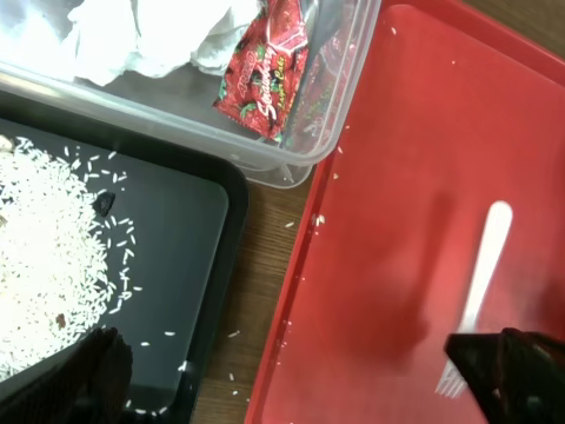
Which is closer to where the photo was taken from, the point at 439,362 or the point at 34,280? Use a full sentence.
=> Of the point at 439,362 and the point at 34,280, the shallower in depth is the point at 34,280.
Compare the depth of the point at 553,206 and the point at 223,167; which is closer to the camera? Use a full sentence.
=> Of the two, the point at 553,206 and the point at 223,167, the one nearest the camera is the point at 223,167.
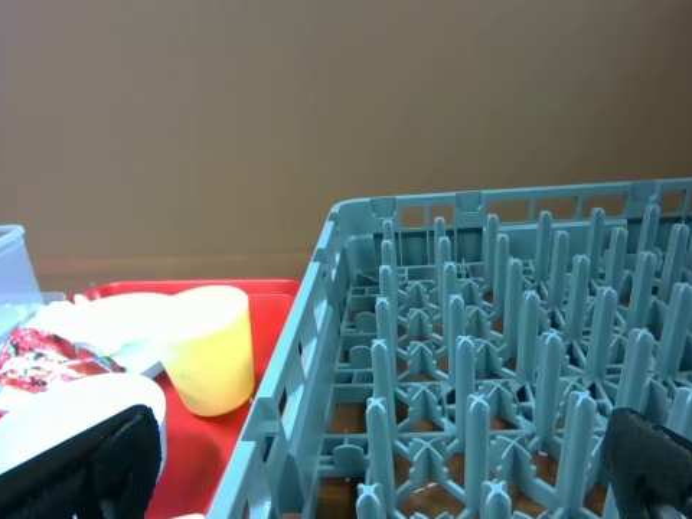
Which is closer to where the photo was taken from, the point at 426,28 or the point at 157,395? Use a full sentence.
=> Of the point at 426,28 and the point at 157,395, the shallower in depth is the point at 157,395.
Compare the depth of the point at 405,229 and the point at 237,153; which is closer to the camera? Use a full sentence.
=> Of the two, the point at 405,229 and the point at 237,153, the one nearest the camera is the point at 405,229.
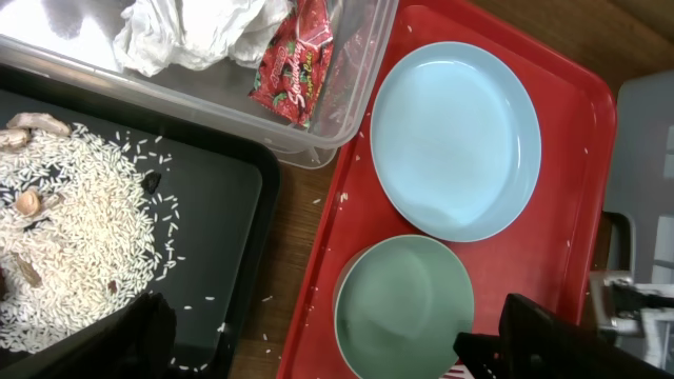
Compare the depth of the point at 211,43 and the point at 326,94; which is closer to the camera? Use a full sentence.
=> Of the two, the point at 211,43 and the point at 326,94, the one nearest the camera is the point at 211,43.
